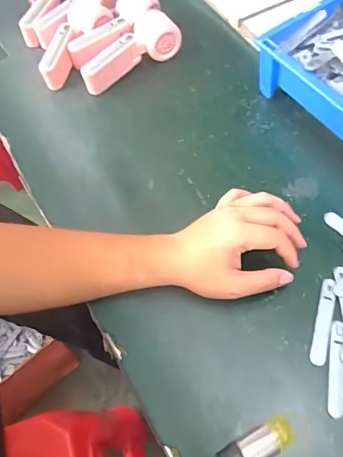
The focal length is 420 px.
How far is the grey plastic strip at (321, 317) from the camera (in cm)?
44.7
